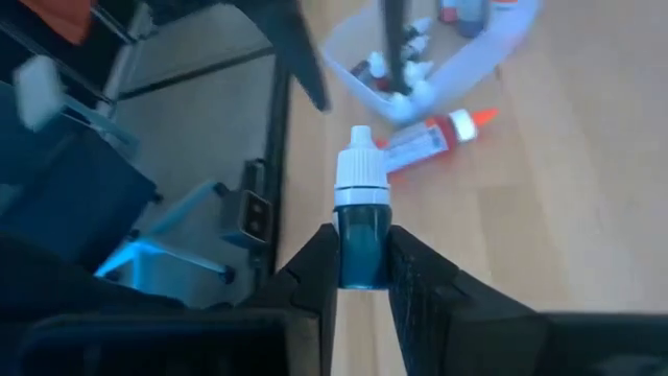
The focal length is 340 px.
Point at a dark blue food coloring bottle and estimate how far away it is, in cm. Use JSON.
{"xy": [362, 235], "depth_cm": 10.1}
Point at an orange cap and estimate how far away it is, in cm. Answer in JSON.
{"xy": [482, 117], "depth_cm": 29.7}
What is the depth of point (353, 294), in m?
0.294
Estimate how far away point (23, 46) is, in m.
1.772
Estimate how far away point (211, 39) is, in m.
2.065
